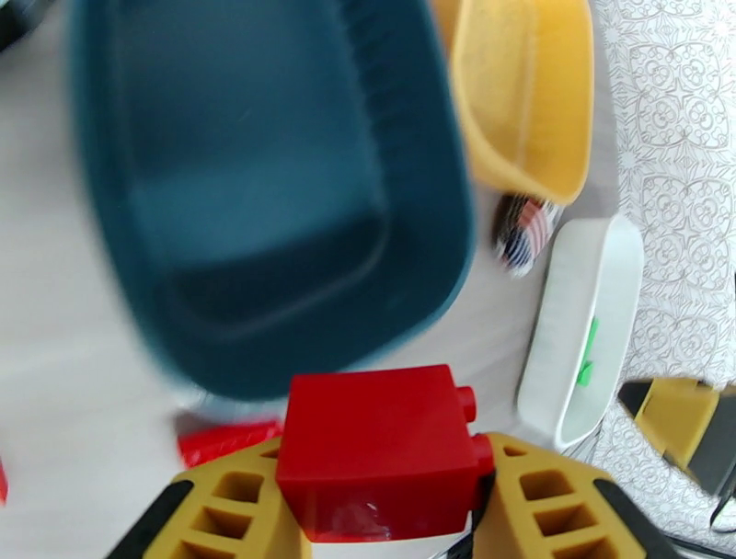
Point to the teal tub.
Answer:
(119,231)

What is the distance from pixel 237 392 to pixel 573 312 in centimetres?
29.4

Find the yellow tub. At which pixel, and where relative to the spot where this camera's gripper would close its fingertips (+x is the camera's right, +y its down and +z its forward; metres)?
(523, 102), offset (0.127, -0.201, 0.214)

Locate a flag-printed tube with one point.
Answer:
[523,231]

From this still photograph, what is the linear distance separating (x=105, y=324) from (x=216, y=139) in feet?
0.351

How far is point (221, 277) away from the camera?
0.593ft

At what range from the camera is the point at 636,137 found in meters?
0.458

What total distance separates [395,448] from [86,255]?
164 mm

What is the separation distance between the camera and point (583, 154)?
0.877 ft

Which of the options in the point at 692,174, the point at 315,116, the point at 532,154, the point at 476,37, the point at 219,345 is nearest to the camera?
the point at 219,345

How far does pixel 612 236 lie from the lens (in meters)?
0.375

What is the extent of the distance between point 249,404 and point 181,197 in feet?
0.329

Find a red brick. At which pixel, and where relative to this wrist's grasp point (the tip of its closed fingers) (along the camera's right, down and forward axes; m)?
(378, 441), offset (-0.003, -0.016, -0.020)

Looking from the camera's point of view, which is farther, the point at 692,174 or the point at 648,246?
the point at 648,246

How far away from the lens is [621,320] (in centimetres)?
40.5

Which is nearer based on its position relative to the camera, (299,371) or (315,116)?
(299,371)

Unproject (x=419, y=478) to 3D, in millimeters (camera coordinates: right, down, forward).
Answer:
(7, 37, 63)

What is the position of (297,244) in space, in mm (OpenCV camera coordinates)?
(-44, -15, 204)

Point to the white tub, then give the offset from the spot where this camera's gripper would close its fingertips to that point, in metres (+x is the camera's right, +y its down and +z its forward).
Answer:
(589,304), offset (0.185, -0.020, 0.217)

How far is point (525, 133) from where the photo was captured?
305mm

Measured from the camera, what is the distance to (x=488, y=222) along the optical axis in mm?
304

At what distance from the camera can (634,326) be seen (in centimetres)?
52.9
